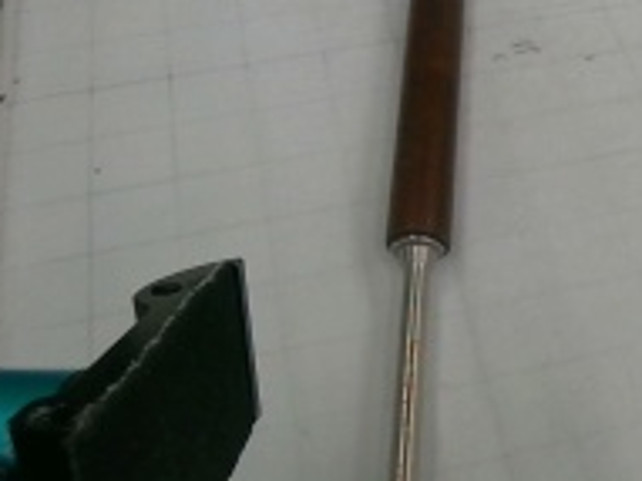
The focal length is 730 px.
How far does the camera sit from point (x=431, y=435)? 172 mm
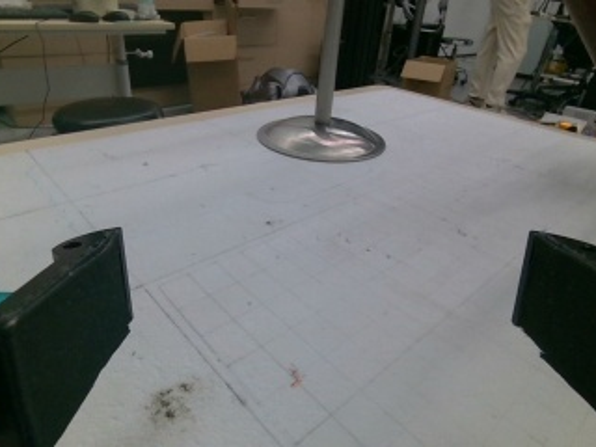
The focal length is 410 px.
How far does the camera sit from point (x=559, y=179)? 438 mm
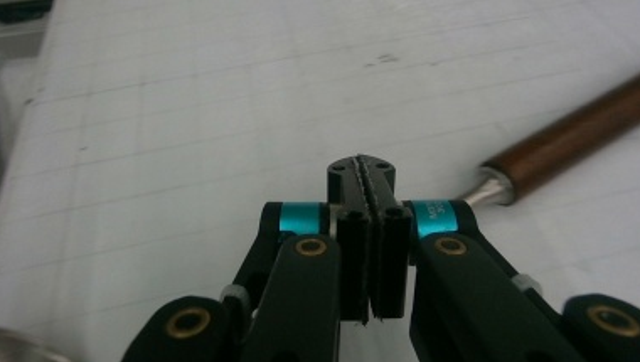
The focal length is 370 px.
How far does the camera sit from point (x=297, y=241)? 69 mm
